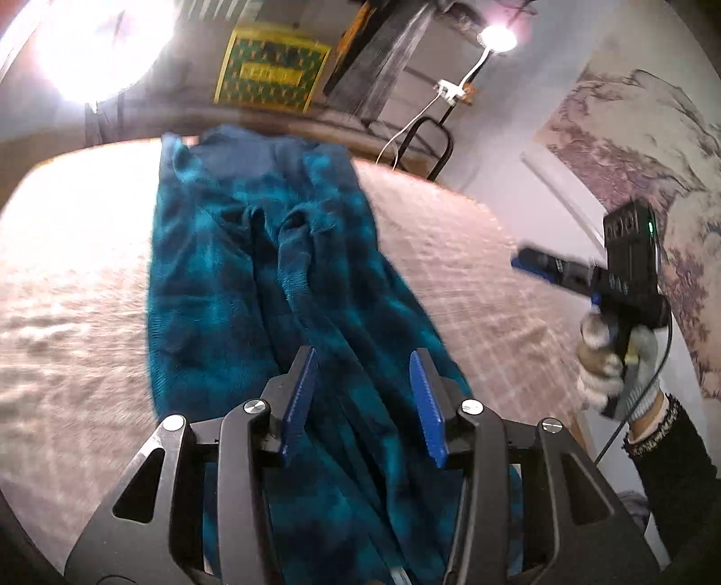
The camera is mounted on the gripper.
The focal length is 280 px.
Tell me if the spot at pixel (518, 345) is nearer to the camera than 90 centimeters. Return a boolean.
true
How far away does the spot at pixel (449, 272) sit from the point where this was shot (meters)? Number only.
0.412
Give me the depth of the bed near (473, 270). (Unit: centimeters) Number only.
46.0
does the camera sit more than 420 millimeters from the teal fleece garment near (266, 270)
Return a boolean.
false
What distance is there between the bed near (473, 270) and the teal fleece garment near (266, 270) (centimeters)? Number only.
35.7
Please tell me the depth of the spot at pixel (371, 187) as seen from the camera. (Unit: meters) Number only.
0.478
